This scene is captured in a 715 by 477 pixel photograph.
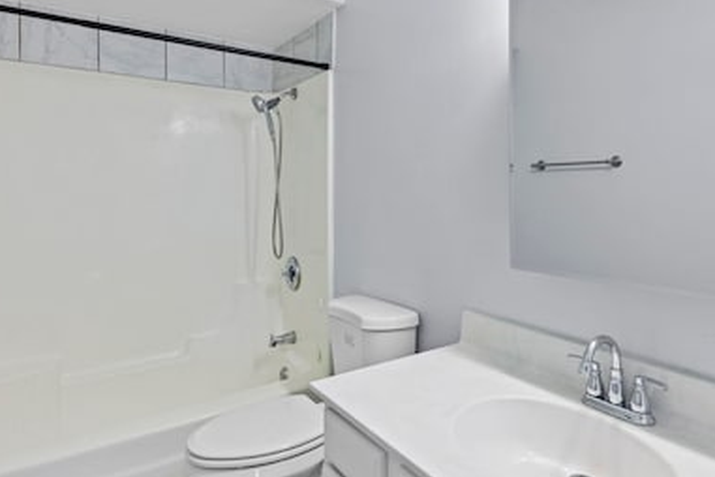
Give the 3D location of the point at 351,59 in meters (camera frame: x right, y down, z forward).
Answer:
(-0.01, -0.75, 1.93)

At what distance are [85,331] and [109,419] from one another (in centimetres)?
42

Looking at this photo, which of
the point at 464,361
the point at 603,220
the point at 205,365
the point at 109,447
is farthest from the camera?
the point at 205,365

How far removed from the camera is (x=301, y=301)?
2339mm

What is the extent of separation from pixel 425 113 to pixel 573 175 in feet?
1.95

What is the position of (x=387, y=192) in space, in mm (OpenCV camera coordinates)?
(122, -178, 1756)

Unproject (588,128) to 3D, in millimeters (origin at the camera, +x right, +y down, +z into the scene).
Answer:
(550, -262, 1056)

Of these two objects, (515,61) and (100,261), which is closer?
(515,61)

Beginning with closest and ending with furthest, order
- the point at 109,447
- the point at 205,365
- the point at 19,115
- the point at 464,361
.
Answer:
the point at 464,361
the point at 109,447
the point at 19,115
the point at 205,365

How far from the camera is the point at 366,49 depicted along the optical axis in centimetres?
183

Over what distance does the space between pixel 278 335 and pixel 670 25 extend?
2125 mm

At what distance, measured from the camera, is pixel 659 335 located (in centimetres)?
93

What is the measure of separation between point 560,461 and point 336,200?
137cm

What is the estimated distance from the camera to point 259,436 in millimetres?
1550

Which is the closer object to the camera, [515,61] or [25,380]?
[515,61]

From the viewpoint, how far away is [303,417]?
1.64 meters

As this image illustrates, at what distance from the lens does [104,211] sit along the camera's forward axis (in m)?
2.38

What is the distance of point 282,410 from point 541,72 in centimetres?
136

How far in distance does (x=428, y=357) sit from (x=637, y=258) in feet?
1.91

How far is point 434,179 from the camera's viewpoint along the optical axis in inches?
59.7

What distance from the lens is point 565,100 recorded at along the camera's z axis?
3.57ft

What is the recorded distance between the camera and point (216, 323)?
2.61m

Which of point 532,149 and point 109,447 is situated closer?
point 532,149
